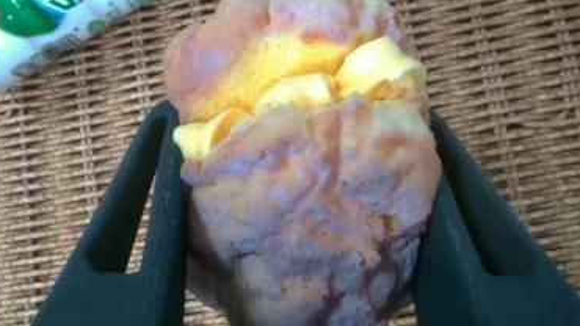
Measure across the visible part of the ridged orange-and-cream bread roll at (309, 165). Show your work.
Actual span ~ 5.1 cm
Edge pixels: (185, 180), (434, 151)
Span in pixels = sqrt((434 - 185)**2 + (180 - 151)**2) = 251 px
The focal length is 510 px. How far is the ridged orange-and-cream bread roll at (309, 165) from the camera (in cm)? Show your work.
Distance from the camera = focal length * actual span / span in pixels = 510 * 5.1 / 251 = 10.4 cm
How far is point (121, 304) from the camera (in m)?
0.083
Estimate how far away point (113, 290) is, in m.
0.086
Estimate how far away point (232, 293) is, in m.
0.108
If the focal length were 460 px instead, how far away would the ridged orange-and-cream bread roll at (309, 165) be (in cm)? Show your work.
Distance from the camera = focal length * actual span / span in pixels = 460 * 5.1 / 251 = 9.3 cm
